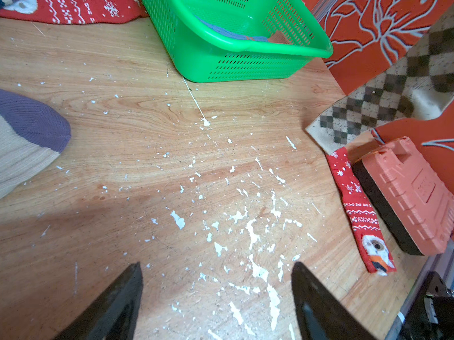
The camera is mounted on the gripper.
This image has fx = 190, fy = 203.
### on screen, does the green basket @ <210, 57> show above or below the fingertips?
Above

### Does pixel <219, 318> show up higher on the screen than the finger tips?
No

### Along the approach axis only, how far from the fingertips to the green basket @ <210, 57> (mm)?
Roughly 221 mm

